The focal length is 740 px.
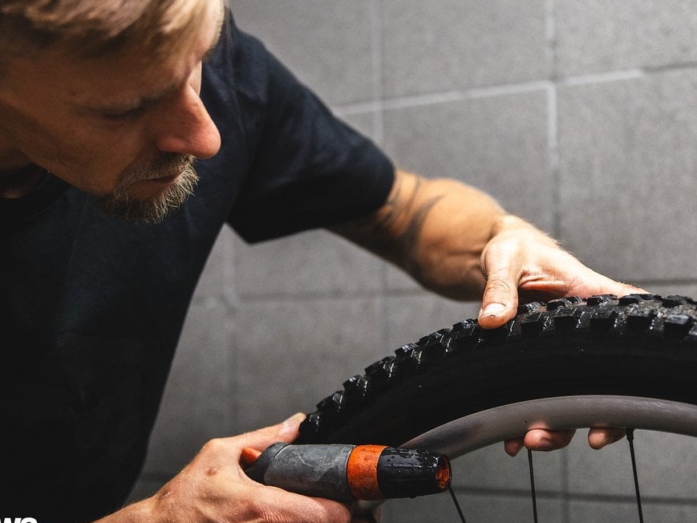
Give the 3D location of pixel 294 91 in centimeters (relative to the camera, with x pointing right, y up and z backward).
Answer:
(-7, 23, -98)

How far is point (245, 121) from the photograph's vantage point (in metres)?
0.91

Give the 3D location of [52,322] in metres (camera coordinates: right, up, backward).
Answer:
(-0.31, -0.06, -0.76)

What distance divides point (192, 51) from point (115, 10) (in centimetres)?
7

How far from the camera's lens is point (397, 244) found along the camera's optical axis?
1.03 m

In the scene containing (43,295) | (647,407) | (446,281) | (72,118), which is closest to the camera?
(647,407)

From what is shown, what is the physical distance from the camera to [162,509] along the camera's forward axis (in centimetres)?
56

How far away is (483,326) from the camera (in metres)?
0.52

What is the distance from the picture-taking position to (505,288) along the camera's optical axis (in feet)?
1.88

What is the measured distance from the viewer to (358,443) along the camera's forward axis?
57 cm

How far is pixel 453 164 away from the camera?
139cm

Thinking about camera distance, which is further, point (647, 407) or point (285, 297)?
point (285, 297)

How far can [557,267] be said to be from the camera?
65cm

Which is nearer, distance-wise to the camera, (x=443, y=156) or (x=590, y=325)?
(x=590, y=325)

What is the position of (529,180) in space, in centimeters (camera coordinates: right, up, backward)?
(33, 14, -133)

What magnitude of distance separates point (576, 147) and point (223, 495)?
38.6 inches

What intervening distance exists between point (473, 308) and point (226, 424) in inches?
23.8

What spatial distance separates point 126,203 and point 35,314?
0.56ft

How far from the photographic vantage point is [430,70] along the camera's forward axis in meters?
1.40

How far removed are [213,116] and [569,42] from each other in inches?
28.4

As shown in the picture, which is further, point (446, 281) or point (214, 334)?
point (214, 334)

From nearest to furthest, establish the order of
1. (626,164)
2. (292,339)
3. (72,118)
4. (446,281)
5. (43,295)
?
1. (72,118)
2. (43,295)
3. (446,281)
4. (626,164)
5. (292,339)

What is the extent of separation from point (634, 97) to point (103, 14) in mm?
991
